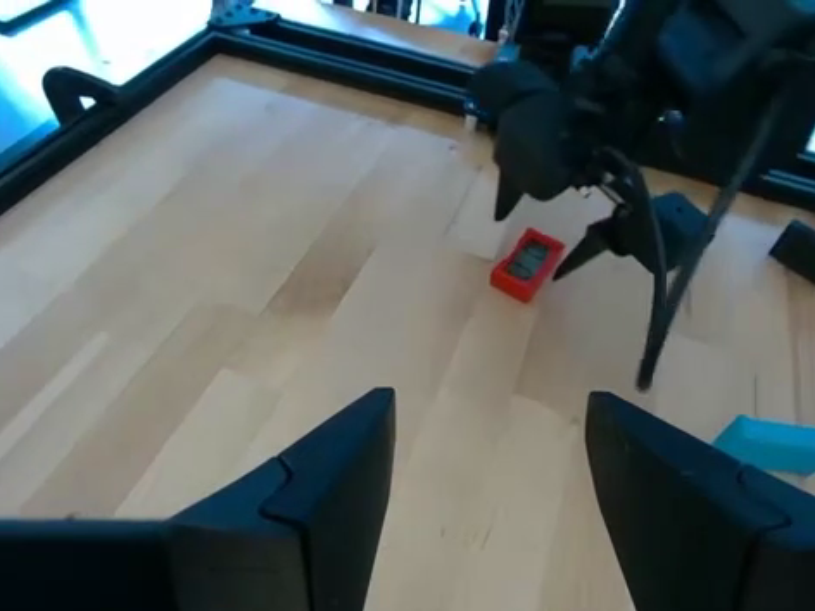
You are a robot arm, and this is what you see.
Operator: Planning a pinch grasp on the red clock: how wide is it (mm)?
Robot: 36 mm
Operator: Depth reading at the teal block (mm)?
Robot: 336 mm
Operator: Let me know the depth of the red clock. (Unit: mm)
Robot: 437 mm
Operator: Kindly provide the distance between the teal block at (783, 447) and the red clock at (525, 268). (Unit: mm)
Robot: 209 mm
